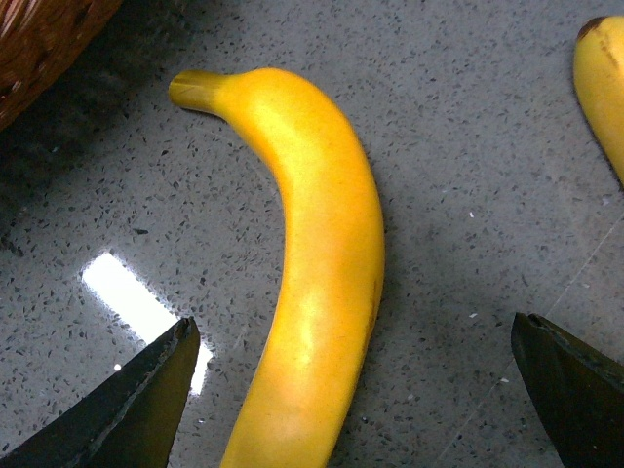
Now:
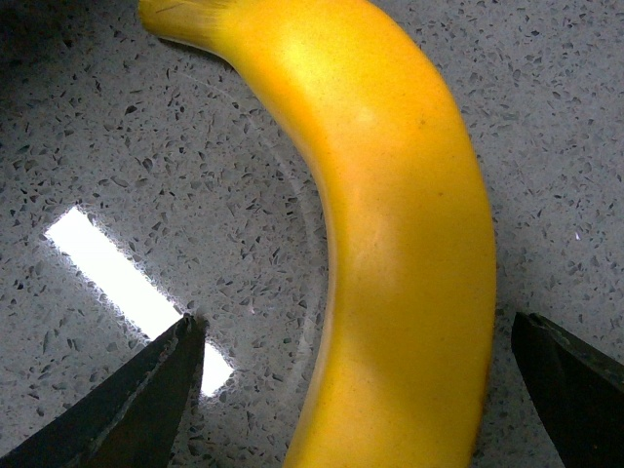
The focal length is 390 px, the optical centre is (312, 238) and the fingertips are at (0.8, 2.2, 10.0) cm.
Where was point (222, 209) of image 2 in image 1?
[224, 210]
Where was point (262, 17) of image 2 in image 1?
[240, 91]
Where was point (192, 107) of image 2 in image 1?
[203, 148]
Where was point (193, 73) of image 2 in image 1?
[203, 127]
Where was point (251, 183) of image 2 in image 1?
[241, 193]
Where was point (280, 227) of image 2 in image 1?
[261, 220]
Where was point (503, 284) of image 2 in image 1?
[417, 250]
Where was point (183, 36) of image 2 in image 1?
[195, 105]
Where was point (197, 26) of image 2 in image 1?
[203, 99]
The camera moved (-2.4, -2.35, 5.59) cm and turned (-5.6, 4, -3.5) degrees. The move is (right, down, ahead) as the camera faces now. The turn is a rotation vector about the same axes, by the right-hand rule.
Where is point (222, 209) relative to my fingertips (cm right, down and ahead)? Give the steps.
In image 1: (224, 210)
Lens distortion: small
Without the rotation = (224, 210) rotated by (5.6, -4, 3.5) degrees = (197, 164)
Parallax in y = 164 - 209 = -45 px
Pixels from centre = 164 - 238 = -74 px
Depth = (focal length * move down - pixels from centre * move ahead) / parallax = (390 * (-2.35) - (-74) * 5.59) / (-45) = (-916.5 - (-413.66)) / (-45) = -502.84 / (-45) = 11.2 cm
Right of the camera = (x - centre x) * depth / focal length = (222 - 312) * 11.2 / 390 = -2.6 cm
Down from the camera = (y - centre y) * depth / focal length = (209 - 238) * 11.2 / 390 = -0.8 cm
From the fingertips = (right, down, depth) - fingertips = (-2.6, -0.8, 11.2) - (0.8, 2.2, 10.0) = (-3.4, -3.0, 1.2) cm
Would the fingertips close on that exact spot? no
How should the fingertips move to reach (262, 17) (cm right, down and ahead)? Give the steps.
In image 1: (240, 91)
Lens distortion: small
Without the rotation = (240, 91) rotated by (5.6, -4, 3.5) degrees = (218, 38)
Parallax in x = 218 - 262 = -44 px
Pixels from centre = 218 - 312 = -94 px
Depth = (focal length * move right - pixels from centre * move ahead) / parallax = (390 * (-2.4) - (-94) * 5.59) / (-44) = (-936 - (-525.46)) / (-44) = -410.54 / (-44) = 9.3 cm
Right of the camera = (x - centre x) * depth / focal length = (262 - 312) * 9.3 / 390 = -1.2 cm
Down from the camera = (y - centre y) * depth / focal length = (17 - 238) * 9.3 / 390 = -5.3 cm
From the fingertips = (right, down, depth) - fingertips = (-1.2, -5.3, 9.3) - (0.8, 2.2, 10.0) = (-2.0, -7.5, -0.7) cm
Would the fingertips close on that exact spot? no
